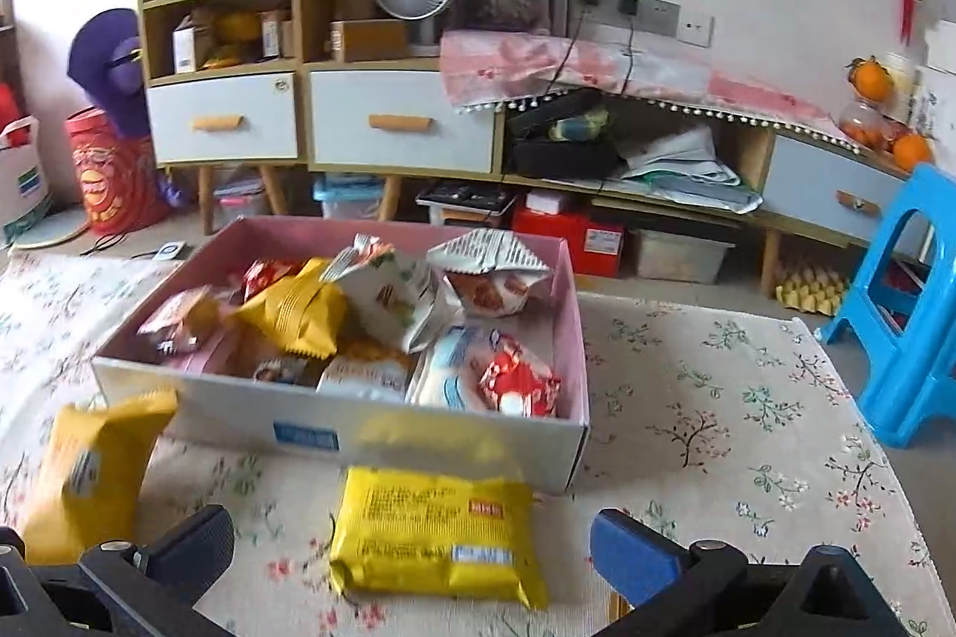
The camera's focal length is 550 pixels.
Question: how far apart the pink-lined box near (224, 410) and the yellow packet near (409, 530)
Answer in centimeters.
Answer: 11.0 cm

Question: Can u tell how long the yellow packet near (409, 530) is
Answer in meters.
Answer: 0.081 m

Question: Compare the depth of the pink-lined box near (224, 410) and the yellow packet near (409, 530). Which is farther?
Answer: the pink-lined box

